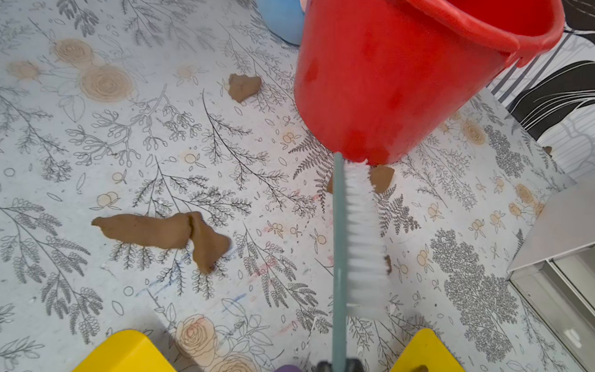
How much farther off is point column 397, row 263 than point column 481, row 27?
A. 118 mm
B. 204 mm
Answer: A.
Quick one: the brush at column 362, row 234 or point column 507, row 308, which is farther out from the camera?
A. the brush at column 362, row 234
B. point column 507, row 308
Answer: B.
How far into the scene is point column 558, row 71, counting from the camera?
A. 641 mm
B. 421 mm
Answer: B.
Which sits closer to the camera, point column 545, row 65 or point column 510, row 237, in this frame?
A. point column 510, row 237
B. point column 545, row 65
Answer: A.
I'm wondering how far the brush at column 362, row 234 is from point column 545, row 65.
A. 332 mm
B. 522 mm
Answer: B.
